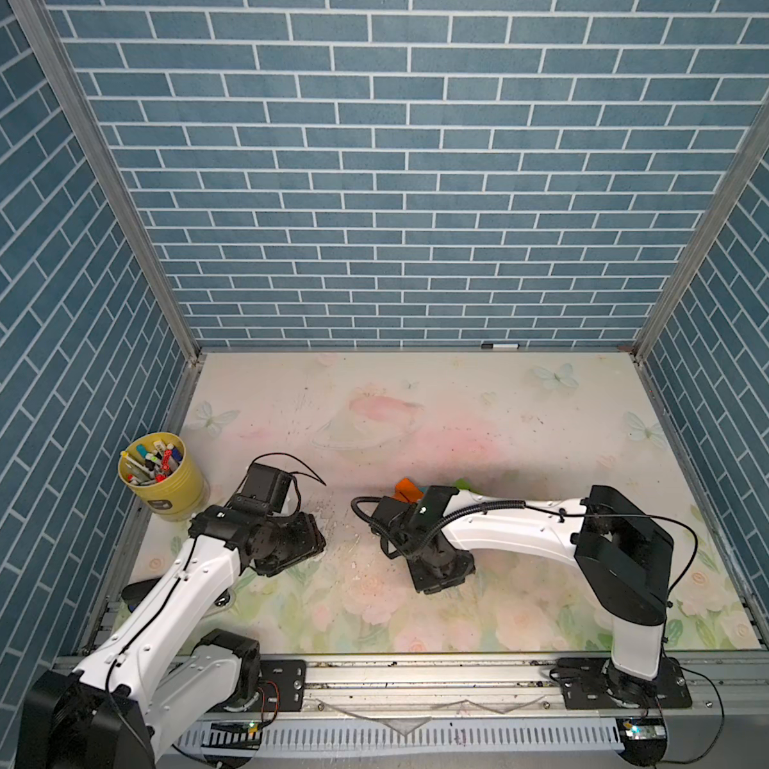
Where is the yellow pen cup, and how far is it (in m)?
(158, 468), 0.900 m
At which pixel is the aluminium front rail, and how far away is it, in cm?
(502, 711), 73.5 cm
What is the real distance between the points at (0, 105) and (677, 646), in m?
1.348
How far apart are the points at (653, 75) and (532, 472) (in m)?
0.748
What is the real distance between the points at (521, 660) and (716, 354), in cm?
73.1
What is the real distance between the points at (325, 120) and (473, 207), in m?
0.327
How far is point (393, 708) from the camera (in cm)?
74.2
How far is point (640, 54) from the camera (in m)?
0.764
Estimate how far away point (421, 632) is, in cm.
81.1
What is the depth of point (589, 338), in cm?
125.7
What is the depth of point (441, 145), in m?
0.875
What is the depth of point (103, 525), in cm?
90.2
